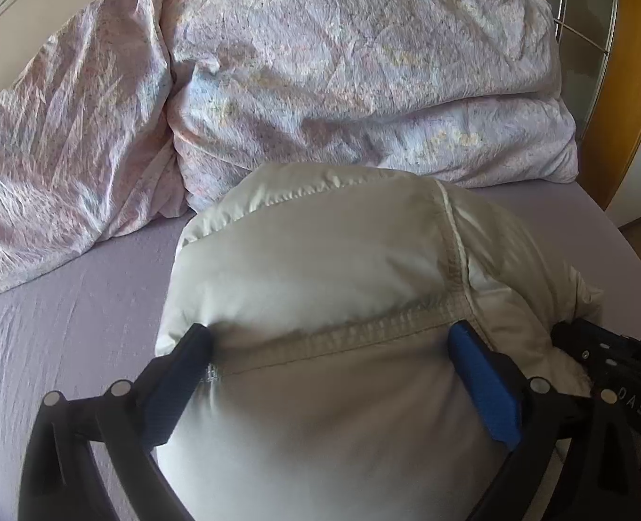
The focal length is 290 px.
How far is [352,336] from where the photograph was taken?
0.12m

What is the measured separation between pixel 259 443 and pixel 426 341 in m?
0.08

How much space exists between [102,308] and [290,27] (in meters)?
0.33

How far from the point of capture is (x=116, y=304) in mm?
237

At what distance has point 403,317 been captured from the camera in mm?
121

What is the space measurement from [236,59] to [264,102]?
6.3cm

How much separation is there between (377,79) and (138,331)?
327 mm

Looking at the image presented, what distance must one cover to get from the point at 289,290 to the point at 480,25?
369mm

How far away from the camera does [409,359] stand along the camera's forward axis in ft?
0.37

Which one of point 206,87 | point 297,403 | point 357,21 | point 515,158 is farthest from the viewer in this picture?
point 515,158

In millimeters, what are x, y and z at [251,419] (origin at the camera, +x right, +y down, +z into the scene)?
(-28, 64, 103)

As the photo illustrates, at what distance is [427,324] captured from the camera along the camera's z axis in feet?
0.39

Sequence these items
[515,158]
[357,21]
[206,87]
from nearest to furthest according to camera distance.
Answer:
[357,21] → [206,87] → [515,158]

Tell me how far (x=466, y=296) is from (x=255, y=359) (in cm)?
10.0

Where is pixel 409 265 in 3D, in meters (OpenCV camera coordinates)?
(0.039, 0.002, 0.122)

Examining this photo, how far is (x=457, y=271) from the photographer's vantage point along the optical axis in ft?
0.41

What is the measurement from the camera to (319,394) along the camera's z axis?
107 millimetres

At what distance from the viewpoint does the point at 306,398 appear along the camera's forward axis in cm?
10.6

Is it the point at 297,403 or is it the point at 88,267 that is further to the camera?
the point at 88,267

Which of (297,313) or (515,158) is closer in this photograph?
(297,313)

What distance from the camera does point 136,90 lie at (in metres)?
0.23

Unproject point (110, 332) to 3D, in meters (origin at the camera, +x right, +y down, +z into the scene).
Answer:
(-0.201, 0.070, 0.217)

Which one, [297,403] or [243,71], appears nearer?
[297,403]
